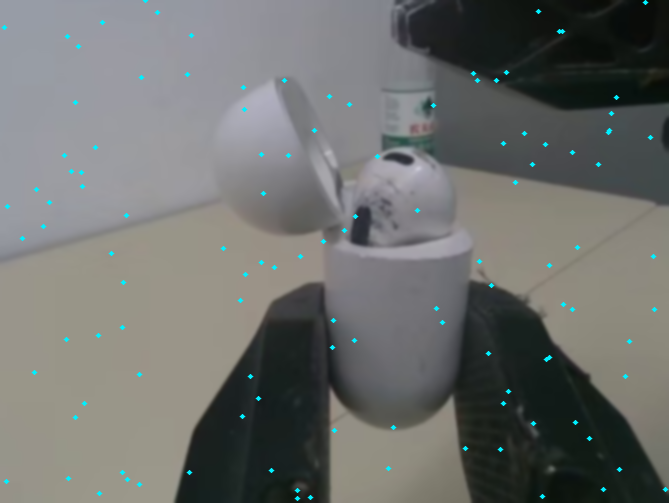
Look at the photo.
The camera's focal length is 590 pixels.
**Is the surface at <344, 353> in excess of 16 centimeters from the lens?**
No.

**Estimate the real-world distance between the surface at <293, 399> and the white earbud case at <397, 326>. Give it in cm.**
1.9 centimeters.

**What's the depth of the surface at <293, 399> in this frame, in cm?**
6.5 centimeters.

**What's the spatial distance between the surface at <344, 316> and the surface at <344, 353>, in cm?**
0.5 centimeters.

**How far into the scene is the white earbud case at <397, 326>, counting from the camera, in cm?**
7.7 centimeters.

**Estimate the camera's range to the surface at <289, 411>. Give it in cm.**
6.5 centimeters.

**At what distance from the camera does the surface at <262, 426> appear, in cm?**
6.4 centimeters.

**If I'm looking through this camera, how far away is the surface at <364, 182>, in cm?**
7.9 centimeters.

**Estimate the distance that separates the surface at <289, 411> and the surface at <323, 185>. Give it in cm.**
2.8 centimeters.

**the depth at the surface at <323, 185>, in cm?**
7.5 centimeters.

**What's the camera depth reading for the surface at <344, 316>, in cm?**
8.0 centimeters.

